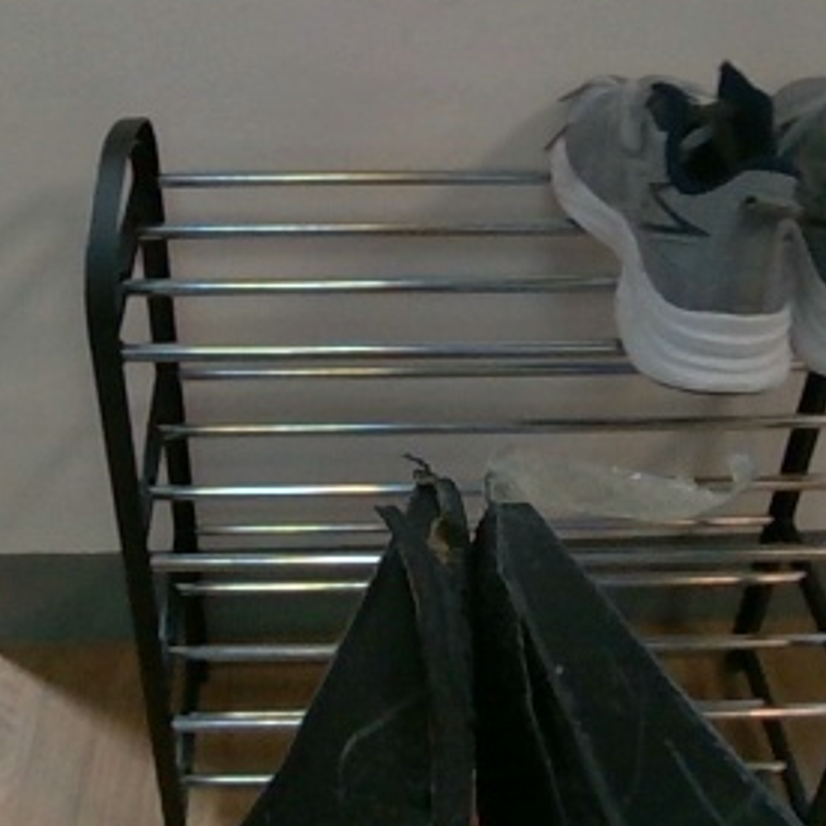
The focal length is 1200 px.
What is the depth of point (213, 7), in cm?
66.5
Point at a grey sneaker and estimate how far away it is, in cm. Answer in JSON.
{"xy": [668, 175], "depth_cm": 54.6}
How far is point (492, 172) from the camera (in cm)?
72.2
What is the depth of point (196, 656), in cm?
89.0
